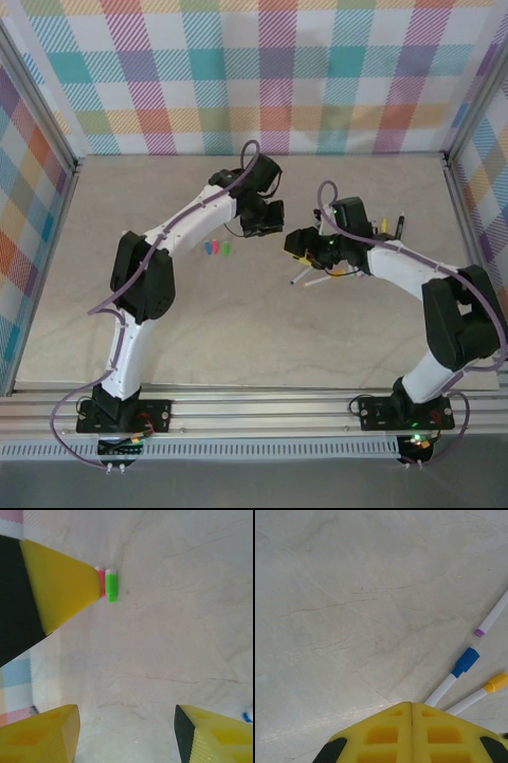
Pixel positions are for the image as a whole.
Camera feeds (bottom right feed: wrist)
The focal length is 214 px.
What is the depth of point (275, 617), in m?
0.15
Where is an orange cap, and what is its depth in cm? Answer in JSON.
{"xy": [498, 682], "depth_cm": 25.1}
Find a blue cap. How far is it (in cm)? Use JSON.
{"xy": [466, 660], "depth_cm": 22.4}
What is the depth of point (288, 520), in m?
0.14
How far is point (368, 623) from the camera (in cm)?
18.3
